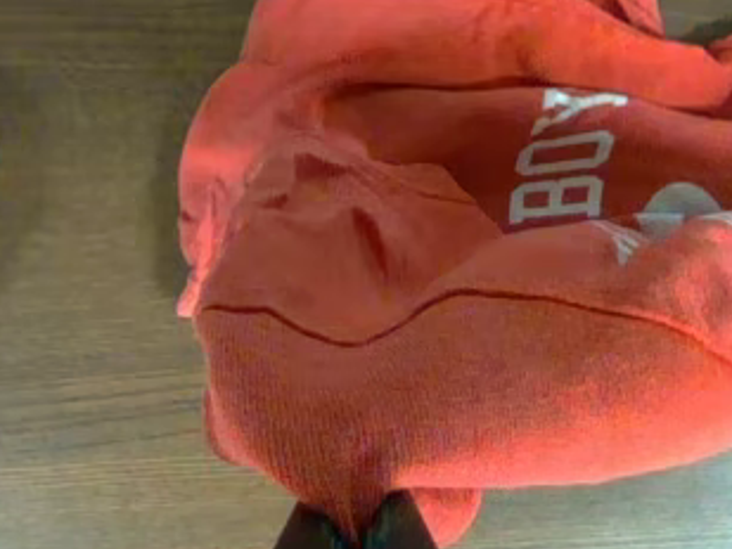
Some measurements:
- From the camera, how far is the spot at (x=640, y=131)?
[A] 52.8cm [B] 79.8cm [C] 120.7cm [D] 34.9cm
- D
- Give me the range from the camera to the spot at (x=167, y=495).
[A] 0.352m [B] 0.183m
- A
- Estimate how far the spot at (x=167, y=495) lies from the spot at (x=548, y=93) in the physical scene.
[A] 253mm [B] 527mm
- A
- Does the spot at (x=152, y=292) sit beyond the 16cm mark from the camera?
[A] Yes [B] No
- A
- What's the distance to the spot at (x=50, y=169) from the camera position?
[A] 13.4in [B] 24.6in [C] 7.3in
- A
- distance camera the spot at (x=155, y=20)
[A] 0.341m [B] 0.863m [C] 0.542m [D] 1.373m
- A
